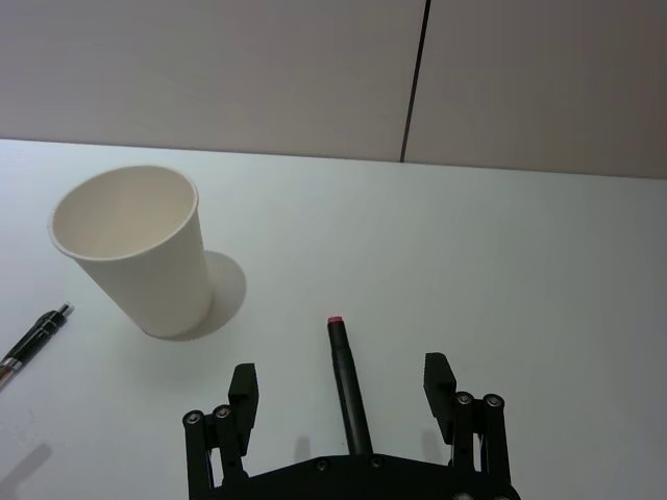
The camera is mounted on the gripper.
### For this image, determine the depth of the spot at pixel [590, 405].
30.5 cm.

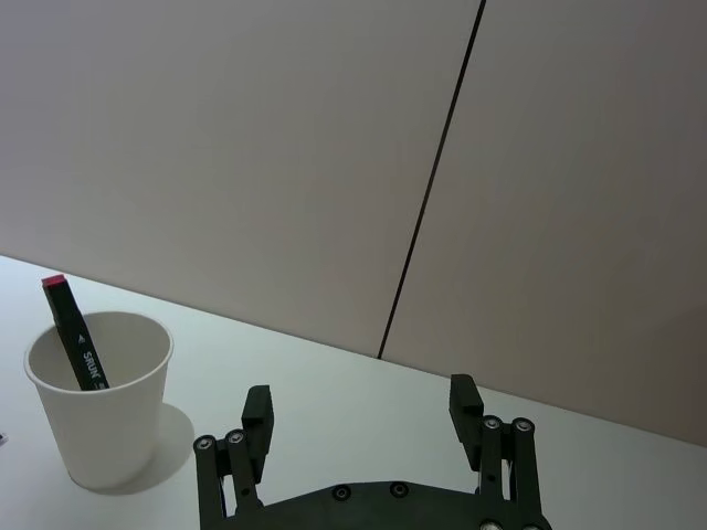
### For this image, determine the depth of the spot at pixel [345, 296].
49.1 cm.

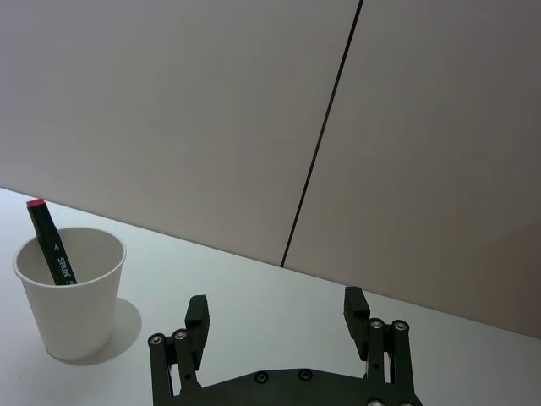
### For this image, determine the depth of the spot at pixel [396, 43].
36.3 cm.

